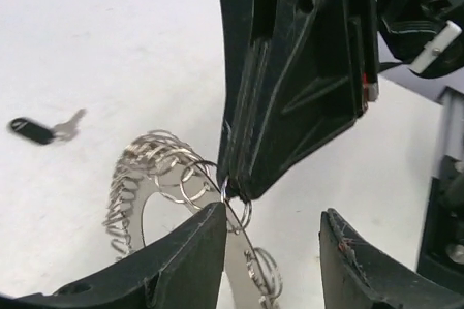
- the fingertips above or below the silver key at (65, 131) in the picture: Below.
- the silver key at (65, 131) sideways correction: Left by 241 mm.
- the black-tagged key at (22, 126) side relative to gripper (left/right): Left.
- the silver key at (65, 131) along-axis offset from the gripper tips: 228 mm.
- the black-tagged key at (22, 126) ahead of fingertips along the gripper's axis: 220 mm.
